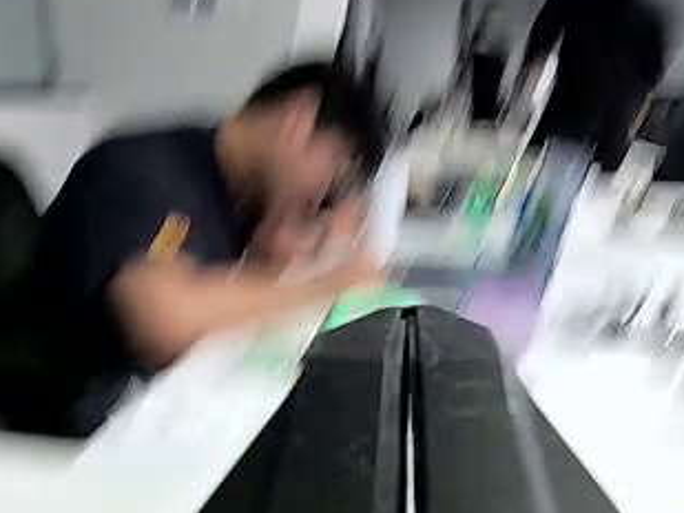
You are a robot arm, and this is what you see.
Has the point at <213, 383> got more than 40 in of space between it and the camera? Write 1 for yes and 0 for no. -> 0
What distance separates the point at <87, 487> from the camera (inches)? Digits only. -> 19.6
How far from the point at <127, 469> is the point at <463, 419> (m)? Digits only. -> 0.506
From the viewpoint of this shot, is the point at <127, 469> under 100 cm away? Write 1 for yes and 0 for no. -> 1
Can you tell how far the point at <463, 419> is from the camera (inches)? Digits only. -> 2.6
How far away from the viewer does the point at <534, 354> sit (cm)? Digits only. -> 74.2
